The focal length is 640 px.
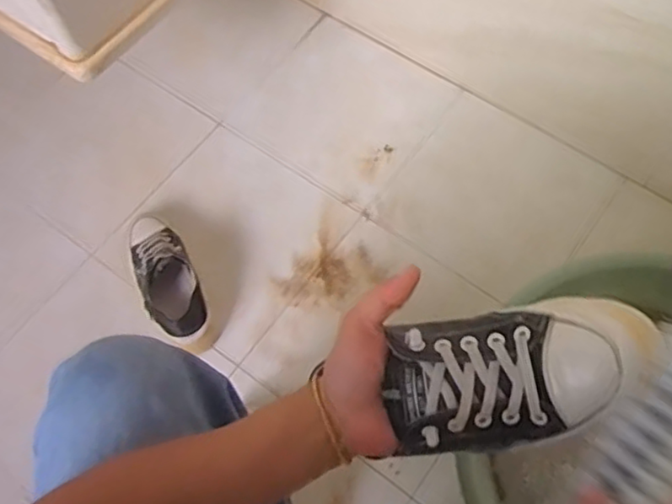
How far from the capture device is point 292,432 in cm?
39.9

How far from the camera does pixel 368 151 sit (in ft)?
3.60

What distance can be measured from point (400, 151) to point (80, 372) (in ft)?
2.45

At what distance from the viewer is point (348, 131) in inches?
43.89

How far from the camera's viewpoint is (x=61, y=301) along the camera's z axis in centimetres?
105.6

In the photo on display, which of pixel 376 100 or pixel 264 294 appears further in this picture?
pixel 376 100

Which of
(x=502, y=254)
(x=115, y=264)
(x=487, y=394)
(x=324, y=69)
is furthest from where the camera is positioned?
(x=324, y=69)

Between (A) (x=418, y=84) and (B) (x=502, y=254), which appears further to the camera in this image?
(A) (x=418, y=84)

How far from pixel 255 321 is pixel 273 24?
0.57m

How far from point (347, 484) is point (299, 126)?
601 mm

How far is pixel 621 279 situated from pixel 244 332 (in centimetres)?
53.8

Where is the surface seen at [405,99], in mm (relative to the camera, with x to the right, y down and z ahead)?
(124, -270, 1131)

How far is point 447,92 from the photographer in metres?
1.13

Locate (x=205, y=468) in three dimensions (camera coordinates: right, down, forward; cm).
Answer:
(-7.8, 12.9, 38.8)

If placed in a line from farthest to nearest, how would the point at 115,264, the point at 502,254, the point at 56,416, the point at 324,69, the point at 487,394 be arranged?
the point at 324,69 > the point at 115,264 > the point at 502,254 > the point at 56,416 > the point at 487,394

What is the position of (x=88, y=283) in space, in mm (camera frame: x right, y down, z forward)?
(-400, 51, 1061)

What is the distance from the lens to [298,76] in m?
1.18

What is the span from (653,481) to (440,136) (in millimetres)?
856

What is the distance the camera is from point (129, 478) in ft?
1.26

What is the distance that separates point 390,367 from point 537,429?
9.3cm

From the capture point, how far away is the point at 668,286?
79.2 centimetres

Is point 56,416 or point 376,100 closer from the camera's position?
point 56,416

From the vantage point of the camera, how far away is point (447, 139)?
108.8 cm
